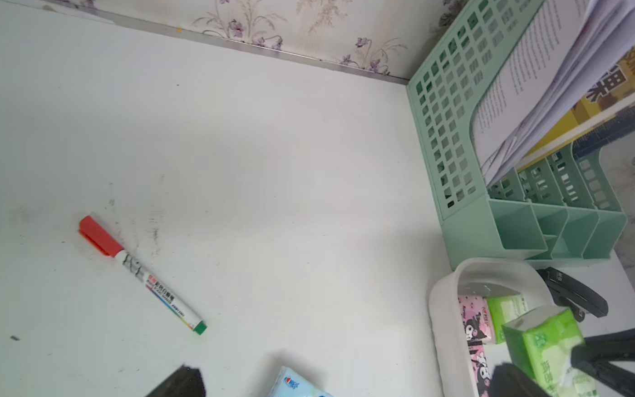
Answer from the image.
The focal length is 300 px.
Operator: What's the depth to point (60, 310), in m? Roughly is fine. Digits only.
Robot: 0.27
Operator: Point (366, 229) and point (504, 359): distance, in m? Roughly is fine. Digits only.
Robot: 0.23
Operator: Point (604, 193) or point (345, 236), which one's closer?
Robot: point (345, 236)
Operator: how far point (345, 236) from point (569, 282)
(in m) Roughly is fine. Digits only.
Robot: 0.36
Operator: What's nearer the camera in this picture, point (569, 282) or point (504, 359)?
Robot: point (504, 359)
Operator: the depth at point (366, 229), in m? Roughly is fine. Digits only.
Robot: 0.40
